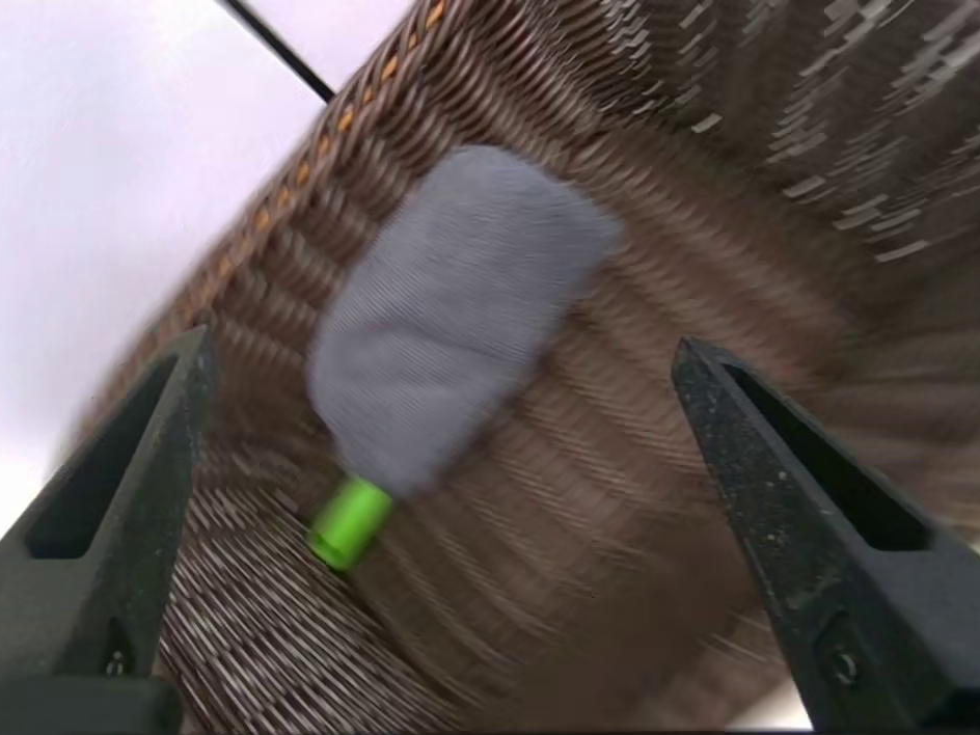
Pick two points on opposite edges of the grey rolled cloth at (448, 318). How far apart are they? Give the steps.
Physical size ≈ 8.4 cm
Edge pixels: (362, 256), (530, 378)
Size in pixels = √((530 − 362)² + (378 − 256)²) = 208 px
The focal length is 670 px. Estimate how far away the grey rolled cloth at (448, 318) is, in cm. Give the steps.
Depth = focal length × physical size / size in pixels = 670 × 8.4 / 208 = 27.1 cm
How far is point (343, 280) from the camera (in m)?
0.261
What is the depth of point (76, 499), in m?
0.087
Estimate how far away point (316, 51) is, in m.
0.344
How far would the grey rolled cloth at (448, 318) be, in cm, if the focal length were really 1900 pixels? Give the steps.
Depth = focal length × physical size / size in pixels = 1900 × 8.4 / 208 = 76.7 cm
